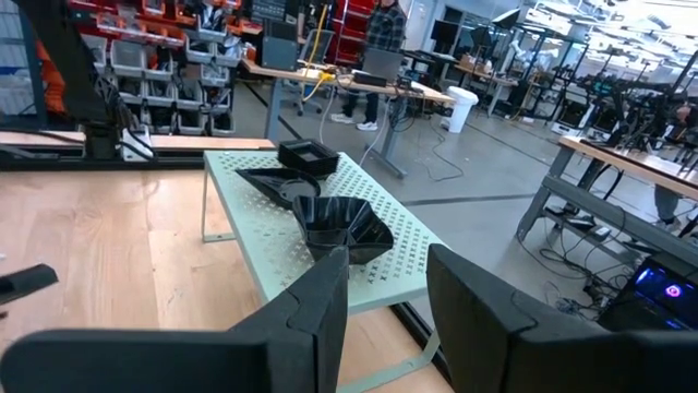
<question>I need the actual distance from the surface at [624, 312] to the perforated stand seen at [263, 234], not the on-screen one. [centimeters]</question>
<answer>I get 232 centimeters.</answer>
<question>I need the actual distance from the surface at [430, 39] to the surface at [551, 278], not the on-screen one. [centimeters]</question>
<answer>I get 401 centimeters.</answer>
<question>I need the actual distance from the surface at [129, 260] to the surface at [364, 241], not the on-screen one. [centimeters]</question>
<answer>I get 35 centimeters.</answer>
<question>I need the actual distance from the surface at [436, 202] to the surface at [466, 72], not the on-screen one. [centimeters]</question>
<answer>I get 333 centimeters.</answer>
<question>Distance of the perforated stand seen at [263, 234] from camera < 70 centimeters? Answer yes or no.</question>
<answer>yes</answer>
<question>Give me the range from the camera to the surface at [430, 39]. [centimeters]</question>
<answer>Around 513 centimeters.</answer>
